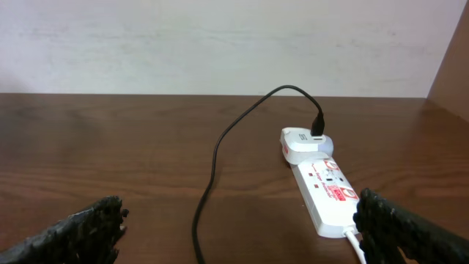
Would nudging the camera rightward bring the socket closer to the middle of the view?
yes

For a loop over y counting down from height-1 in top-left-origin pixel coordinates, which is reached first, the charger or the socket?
the socket

